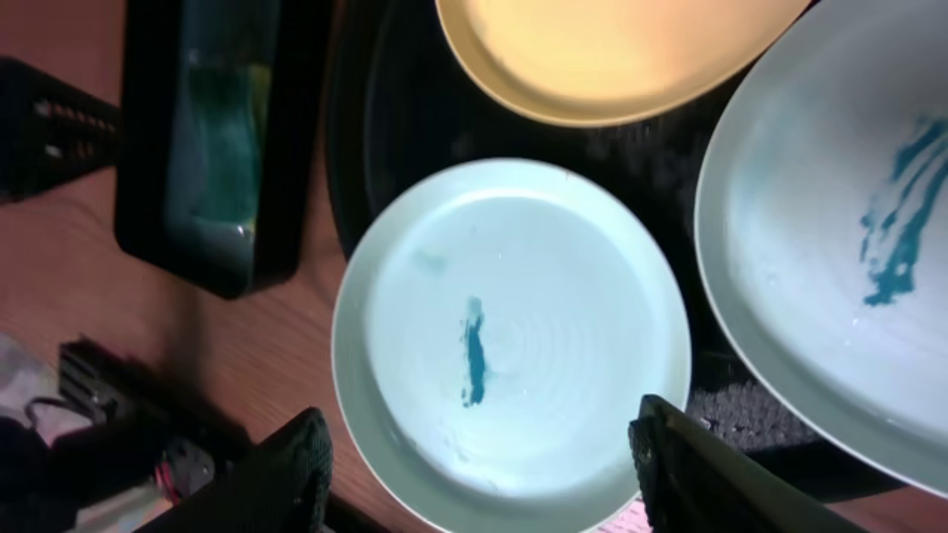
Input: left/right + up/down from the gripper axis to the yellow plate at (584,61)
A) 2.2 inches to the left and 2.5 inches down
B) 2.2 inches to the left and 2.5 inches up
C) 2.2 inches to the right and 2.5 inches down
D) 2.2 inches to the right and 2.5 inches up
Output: D
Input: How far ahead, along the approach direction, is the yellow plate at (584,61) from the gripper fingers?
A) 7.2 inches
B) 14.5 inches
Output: A
